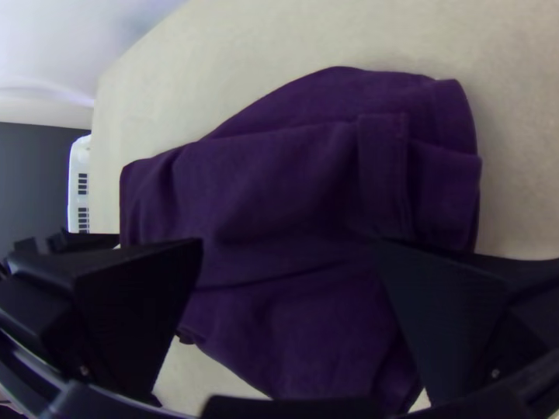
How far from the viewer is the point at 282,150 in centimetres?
12.4

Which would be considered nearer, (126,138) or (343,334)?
(343,334)

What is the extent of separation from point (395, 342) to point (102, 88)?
24.81 inches

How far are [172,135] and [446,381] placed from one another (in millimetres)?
277

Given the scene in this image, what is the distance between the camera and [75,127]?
3.597 feet

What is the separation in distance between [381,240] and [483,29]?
12.3cm

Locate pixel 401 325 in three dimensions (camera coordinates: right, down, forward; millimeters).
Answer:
(44, 44, 85)

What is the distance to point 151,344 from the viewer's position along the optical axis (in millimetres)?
69

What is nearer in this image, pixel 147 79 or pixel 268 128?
pixel 268 128

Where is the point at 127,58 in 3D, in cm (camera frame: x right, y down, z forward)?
(-26.4, -24.5, 34.5)

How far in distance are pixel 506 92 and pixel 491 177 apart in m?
0.044

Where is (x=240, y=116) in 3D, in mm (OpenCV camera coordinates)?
(-25, -57, 155)

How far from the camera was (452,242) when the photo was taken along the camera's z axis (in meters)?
0.091

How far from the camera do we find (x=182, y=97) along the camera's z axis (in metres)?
0.234

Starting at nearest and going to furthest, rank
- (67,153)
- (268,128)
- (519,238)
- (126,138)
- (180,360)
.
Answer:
(519,238) < (268,128) < (180,360) < (126,138) < (67,153)

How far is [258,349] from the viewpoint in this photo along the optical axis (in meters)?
0.144

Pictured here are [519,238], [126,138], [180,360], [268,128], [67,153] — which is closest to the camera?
[519,238]

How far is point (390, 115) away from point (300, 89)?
0.055 metres

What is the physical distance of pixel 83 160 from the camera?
0.771 m

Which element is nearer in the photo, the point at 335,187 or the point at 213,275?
the point at 335,187

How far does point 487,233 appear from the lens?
9.8 cm

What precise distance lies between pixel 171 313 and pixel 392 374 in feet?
0.340

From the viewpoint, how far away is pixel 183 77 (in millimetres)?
233
